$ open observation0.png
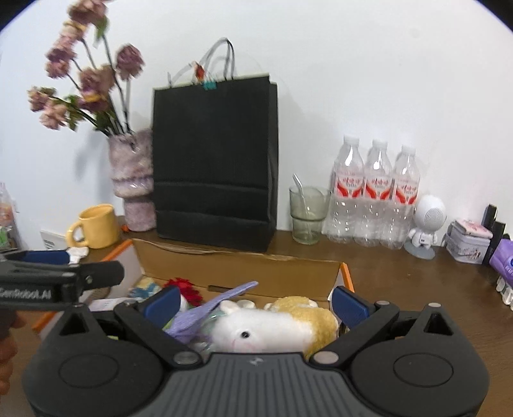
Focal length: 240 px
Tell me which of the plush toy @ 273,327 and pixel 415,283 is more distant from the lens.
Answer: pixel 415,283
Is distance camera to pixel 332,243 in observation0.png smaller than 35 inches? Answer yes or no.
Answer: Yes
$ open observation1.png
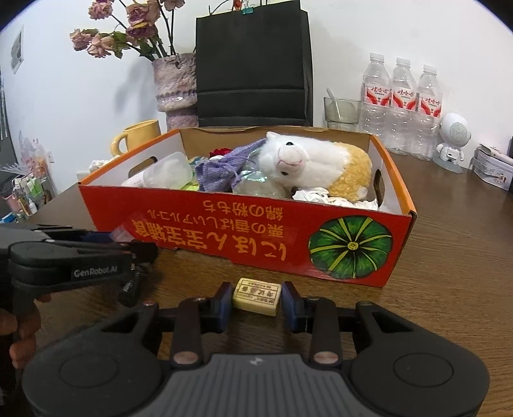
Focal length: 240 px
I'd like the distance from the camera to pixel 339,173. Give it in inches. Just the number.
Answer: 8.4
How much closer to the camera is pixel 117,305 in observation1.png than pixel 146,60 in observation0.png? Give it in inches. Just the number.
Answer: 11.2
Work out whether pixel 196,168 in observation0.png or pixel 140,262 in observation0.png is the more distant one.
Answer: pixel 196,168 in observation0.png
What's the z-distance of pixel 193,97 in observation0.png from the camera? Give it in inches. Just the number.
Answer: 15.4
